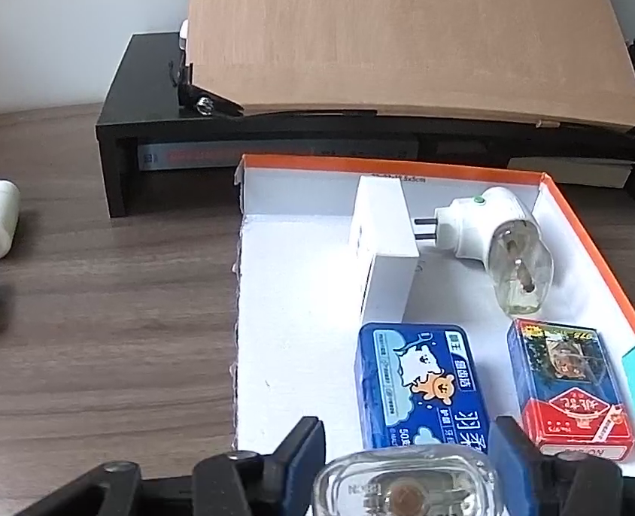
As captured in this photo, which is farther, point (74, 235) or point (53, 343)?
point (74, 235)

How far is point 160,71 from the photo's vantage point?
0.43 meters

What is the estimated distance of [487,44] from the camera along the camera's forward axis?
419 millimetres

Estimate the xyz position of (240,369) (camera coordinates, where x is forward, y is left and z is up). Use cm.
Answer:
(30.5, 4.3, -6.1)

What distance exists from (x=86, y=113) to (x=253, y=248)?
28.5 centimetres

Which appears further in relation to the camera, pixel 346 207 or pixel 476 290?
pixel 346 207

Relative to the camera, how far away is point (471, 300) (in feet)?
1.18

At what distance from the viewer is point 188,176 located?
1.480ft

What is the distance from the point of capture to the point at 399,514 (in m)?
0.12

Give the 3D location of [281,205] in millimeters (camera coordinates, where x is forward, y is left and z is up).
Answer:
(407, 26, 38)

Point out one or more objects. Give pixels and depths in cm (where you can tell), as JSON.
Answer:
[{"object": "black monitor riser", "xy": [125, 141], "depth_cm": 38.2}, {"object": "orange-rimmed white box lid", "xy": [591, 238]}, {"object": "tilted wooden board", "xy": [396, 7], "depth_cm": 41.3}, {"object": "plug-in repellent heater", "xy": [498, 238], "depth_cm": 34.8}, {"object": "blue tin", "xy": [423, 381], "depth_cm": 26.5}, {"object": "red card pack", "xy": [569, 390], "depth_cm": 28.2}]

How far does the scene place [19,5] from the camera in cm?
47.4

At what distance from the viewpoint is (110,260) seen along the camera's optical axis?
0.37 meters

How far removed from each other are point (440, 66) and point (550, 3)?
153 mm

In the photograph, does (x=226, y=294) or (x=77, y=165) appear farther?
(x=77, y=165)

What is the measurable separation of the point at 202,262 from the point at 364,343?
0.467 ft

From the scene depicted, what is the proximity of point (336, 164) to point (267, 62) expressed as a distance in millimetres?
88

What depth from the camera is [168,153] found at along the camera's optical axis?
1.452 ft
